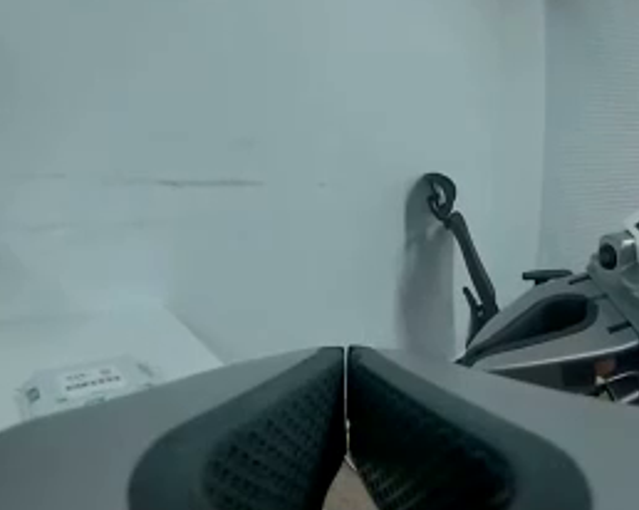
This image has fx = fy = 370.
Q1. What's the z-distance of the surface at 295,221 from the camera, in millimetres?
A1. about 1283 mm

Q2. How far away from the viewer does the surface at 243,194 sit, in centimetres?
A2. about 113.4 cm

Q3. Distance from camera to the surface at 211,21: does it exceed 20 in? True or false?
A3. true

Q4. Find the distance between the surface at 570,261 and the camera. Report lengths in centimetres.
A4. about 200.5 cm

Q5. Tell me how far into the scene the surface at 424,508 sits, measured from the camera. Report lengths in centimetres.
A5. about 8.0 cm

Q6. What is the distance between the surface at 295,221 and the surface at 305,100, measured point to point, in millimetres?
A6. about 421 mm

